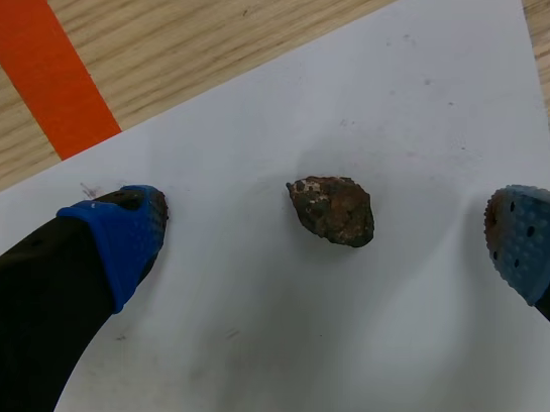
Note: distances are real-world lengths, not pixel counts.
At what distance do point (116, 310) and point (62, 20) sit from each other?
0.255ft

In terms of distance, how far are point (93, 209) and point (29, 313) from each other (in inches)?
1.03

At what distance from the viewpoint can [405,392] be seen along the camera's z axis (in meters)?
0.147

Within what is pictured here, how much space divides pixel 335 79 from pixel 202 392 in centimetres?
11.6

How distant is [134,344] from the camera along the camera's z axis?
0.448 feet

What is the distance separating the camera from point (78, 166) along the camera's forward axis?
119 mm

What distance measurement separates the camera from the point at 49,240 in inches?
3.04

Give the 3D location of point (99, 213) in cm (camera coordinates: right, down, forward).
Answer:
(-3.8, 0.2, 8.7)

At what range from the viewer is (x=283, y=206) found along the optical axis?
124 millimetres

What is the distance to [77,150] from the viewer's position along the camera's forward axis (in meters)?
0.117

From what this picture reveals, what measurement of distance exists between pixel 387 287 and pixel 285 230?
0.134ft

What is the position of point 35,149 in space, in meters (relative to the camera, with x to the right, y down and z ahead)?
(-0.069, -0.016, 0.117)

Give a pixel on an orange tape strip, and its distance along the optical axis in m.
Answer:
(38, 56), 0.110 m

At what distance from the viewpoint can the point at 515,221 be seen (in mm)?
95

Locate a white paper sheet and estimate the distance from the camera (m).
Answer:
(269, 359), 0.141 m

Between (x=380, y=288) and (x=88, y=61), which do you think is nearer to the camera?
(x=88, y=61)

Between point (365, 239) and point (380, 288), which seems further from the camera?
point (380, 288)

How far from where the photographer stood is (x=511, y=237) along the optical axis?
0.316 ft
